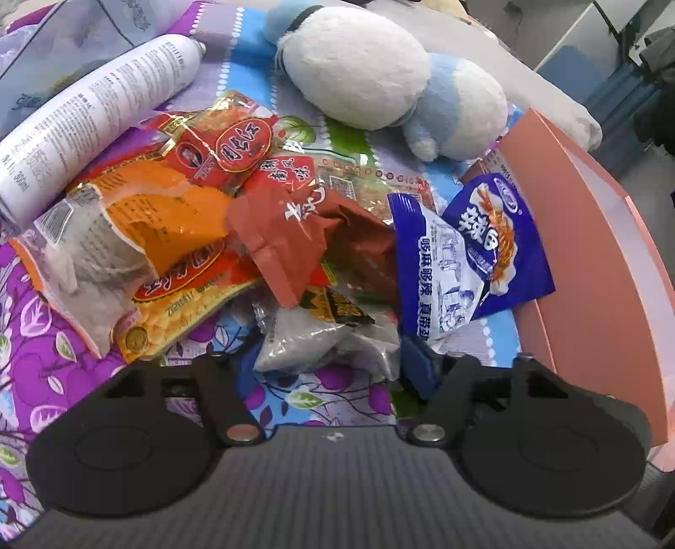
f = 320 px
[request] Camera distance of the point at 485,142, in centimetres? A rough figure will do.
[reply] 27 centimetres
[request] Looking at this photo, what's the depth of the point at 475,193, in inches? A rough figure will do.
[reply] 9 inches
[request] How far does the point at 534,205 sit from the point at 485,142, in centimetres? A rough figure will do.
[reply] 8 centimetres
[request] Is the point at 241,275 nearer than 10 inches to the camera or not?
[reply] Yes
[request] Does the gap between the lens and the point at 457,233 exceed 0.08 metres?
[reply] Yes
